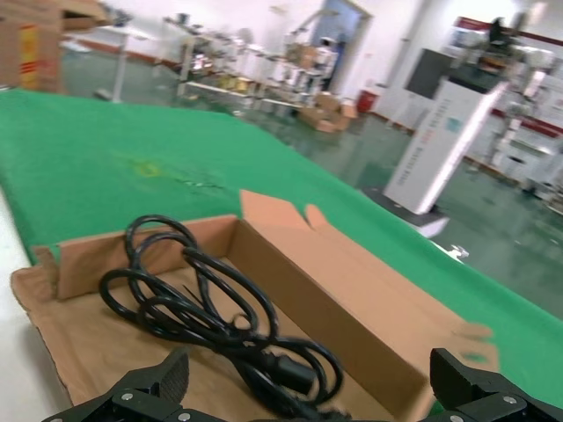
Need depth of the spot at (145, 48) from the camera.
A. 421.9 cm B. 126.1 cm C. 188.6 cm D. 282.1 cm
A
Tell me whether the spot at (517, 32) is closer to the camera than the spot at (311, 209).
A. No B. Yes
A
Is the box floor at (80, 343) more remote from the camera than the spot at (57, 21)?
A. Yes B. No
B
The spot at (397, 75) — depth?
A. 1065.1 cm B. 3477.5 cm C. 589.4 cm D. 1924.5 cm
C
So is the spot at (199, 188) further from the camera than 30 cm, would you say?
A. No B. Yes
B
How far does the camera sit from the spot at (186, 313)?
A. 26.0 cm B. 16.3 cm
A
